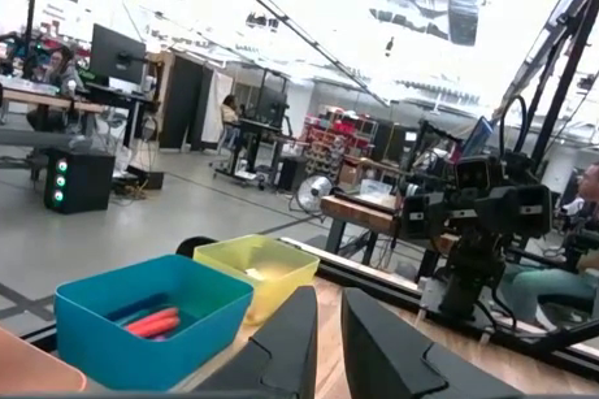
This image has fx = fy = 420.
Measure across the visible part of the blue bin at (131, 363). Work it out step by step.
Real span: about 19.3 cm
Opposite edges: (60, 352), (252, 298)
Span in pixels = sqrt((252 - 60)^2 + (352 - 298)^2) = 199 px
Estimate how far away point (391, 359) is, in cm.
7.0
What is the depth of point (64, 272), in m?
2.37
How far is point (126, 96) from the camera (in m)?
4.07
